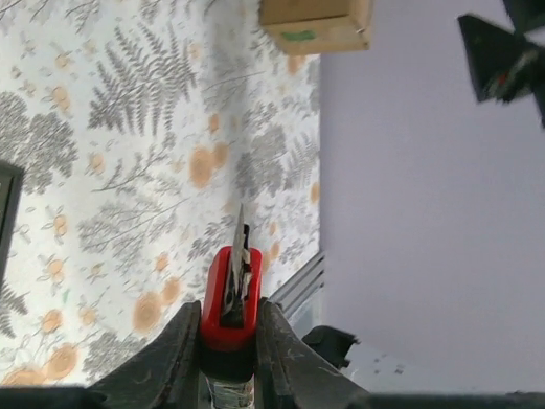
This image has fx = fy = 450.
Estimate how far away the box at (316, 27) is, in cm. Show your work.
Physical span ≈ 13.4 cm
Edge pixels: (264, 27), (370, 27)
Span in the image = 370 - 264 = 106 px
Depth = focal length × physical span / span in the image = 450 × 13.4 / 106 = 56.9 cm
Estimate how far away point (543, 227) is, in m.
0.703
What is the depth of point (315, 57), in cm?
74.5
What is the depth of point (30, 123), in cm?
32.1
